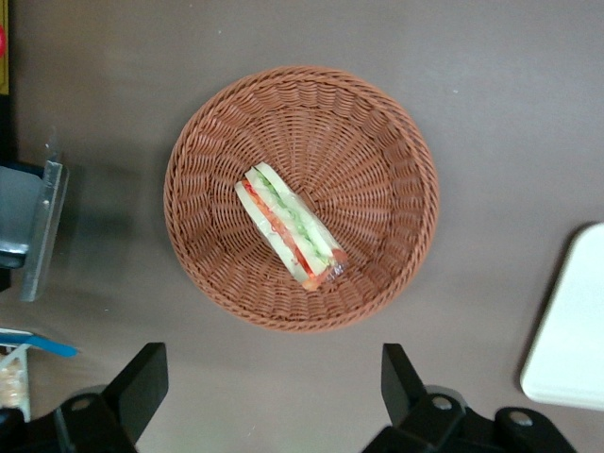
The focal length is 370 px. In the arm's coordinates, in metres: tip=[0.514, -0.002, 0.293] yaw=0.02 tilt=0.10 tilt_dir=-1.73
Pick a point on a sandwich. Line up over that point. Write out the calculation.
Sandwich: at (291, 227)
Going straight down, the gripper lands at: (294, 233)
Offset right in the image ≈ -0.003 m
Offset up in the image ≈ 0.004 m
Image right, in the arm's axes = (cos(yaw), sin(yaw)) = (cos(0.02), sin(0.02)) = (1.000, 0.020)
Image up, in the arm's axes = (-sin(yaw), cos(yaw)) = (-0.020, 1.000)
Move = offset right × image right + offset up × image up = -0.003 × (1.000, 0.020) + 0.004 × (-0.020, 1.000) = (-0.003, 0.004) m
Target = tip + move = (0.514, -0.002) + (-0.003, 0.004) = (0.511, 0.002) m
Length of the move = √((-0.003)² + 0.004²) = 0.005 m
Lined up before the move (within 0.02 m)? 0.005 < 0.02, so yes
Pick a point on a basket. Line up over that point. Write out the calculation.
Basket: at (193, 170)
Going straight down, the gripper lands at: (294, 233)
Offset right in the image ≈ -0.111 m
Offset up in the image ≈ 0.054 m
Image right, in the arm's axes = (cos(yaw), sin(yaw)) = (cos(0.02), sin(0.02)) = (1.000, 0.020)
Image up, in the arm's axes = (-sin(yaw), cos(yaw)) = (-0.020, 1.000)
Move = offset right × image right + offset up × image up = -0.111 × (1.000, 0.020) + 0.054 × (-0.020, 1.000) = (-0.112, 0.052) m
Target = tip + move = (0.514, -0.002) + (-0.112, 0.052) = (0.402, 0.050) m
Length of the move = √((-0.112)² + 0.052²) = 0.123 m
Lined up before the move (within 0.02 m)? 0.123 ≥ 0.02, so no
